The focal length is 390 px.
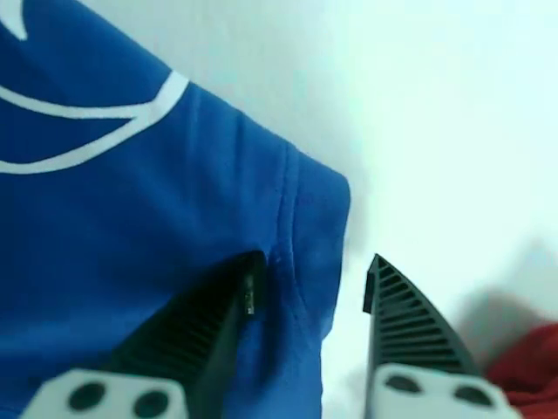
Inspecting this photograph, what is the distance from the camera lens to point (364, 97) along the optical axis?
4.65 inches

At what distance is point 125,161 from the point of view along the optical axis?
11.2 cm

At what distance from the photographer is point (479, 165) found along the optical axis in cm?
12.7

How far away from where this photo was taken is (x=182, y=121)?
11.0 cm

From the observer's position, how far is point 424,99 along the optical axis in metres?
0.120

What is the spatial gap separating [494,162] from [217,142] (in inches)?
3.48

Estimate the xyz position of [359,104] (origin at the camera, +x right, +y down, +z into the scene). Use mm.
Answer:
(22, -32, 119)

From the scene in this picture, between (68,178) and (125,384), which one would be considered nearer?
(125,384)

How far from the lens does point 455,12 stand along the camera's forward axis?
115 mm

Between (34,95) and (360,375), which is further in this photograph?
(360,375)

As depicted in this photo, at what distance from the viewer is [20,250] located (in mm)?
115

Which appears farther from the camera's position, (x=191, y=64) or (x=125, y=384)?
(x=191, y=64)

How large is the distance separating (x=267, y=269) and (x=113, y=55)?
2.94 inches

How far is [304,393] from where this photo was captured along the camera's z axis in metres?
0.134

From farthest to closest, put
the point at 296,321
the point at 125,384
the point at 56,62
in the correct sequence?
the point at 296,321 → the point at 56,62 → the point at 125,384

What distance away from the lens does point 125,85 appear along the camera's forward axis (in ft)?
0.350

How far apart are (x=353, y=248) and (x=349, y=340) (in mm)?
34

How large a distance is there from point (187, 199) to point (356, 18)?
71 millimetres

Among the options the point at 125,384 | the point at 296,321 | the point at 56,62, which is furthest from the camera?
the point at 296,321

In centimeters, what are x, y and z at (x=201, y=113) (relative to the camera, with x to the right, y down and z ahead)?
(-2.4, -2.7, 11.1)

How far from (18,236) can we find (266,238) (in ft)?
0.234

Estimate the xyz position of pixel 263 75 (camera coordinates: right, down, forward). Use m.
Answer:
(-0.007, -0.039, 0.114)
